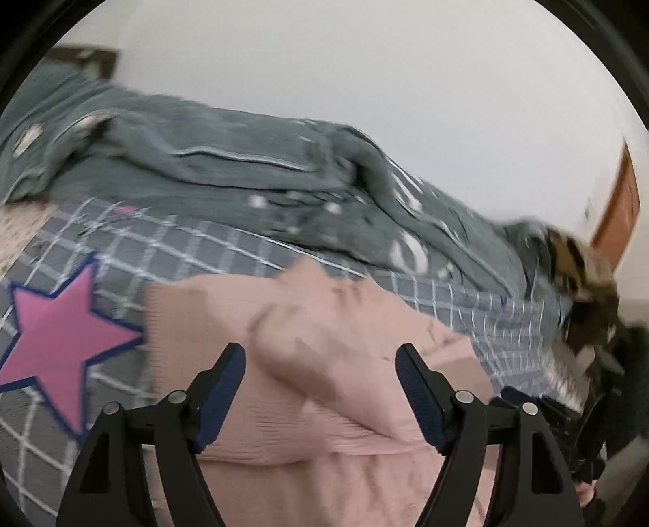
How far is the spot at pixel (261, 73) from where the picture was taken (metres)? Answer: Approximately 0.519m
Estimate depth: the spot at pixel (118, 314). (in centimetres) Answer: Approximately 16.1cm
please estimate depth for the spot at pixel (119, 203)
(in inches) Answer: Approximately 9.0in
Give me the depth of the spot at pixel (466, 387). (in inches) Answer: Approximately 10.5in
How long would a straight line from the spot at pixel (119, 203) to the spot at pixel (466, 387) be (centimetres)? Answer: Approximately 50.8cm
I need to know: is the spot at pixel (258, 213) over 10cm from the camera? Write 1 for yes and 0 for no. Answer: 1
